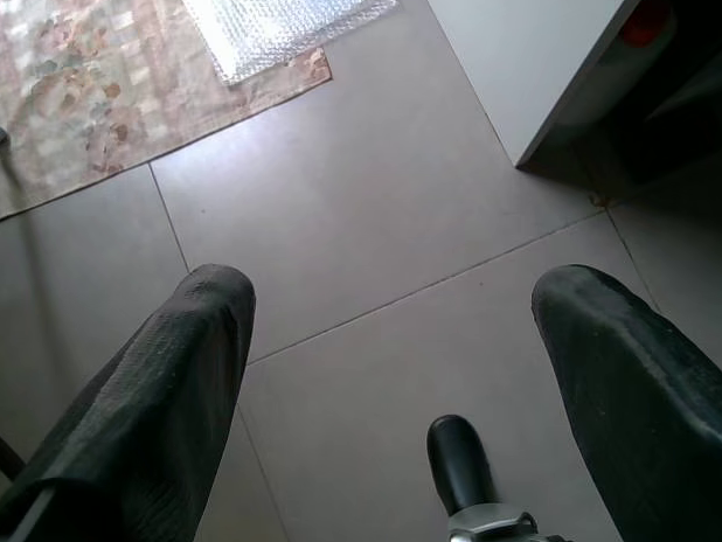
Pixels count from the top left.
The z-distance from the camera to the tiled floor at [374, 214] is 69 cm.
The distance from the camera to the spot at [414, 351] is 66 cm.
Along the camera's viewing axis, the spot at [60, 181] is 74 cm out.
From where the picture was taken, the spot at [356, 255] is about 68 cm away.
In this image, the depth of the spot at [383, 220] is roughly 69 cm.
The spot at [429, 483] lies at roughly 63 cm from the camera.
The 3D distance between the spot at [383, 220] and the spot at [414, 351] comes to 19 cm.
